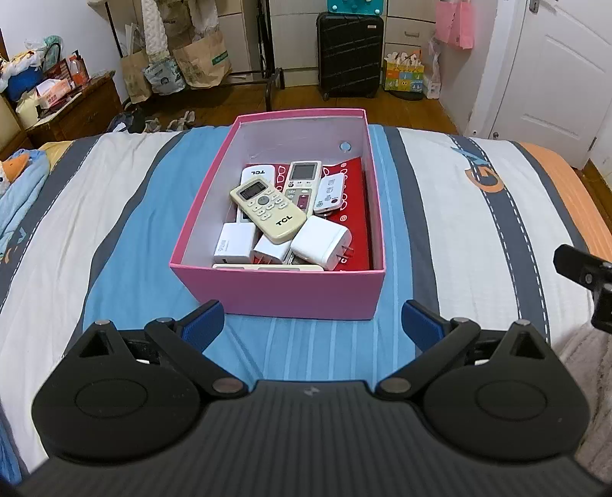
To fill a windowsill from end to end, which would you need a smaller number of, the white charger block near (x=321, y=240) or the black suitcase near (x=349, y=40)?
The black suitcase
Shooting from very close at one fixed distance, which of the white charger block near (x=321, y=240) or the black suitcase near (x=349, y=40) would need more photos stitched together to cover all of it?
The black suitcase
